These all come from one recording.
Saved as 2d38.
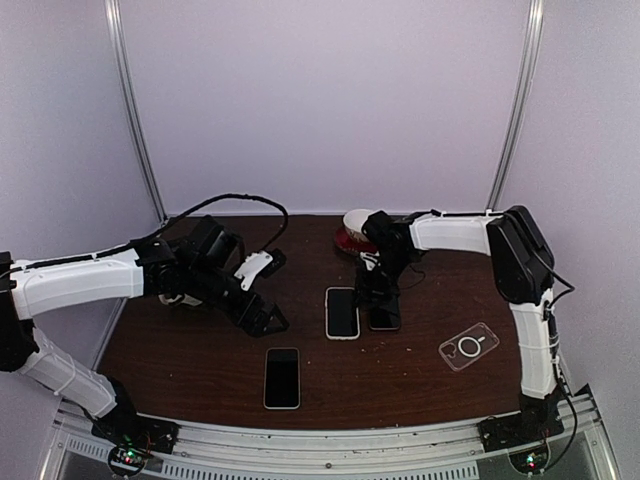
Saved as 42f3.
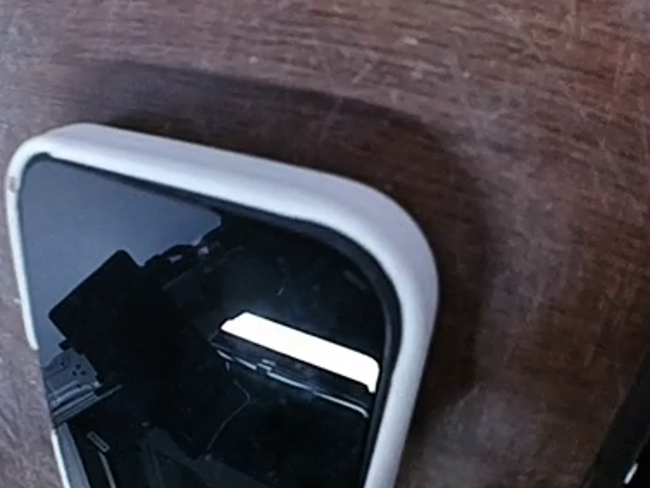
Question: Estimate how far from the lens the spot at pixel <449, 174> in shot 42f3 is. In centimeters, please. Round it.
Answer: 7

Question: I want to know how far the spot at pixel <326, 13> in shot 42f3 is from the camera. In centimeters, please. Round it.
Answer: 7

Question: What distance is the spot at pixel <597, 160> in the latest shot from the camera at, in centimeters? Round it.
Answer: 6

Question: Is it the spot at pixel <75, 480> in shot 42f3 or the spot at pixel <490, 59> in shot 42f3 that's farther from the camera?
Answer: spot at pixel <75, 480> in shot 42f3

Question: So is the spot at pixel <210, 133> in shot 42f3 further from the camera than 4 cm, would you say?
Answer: Yes.

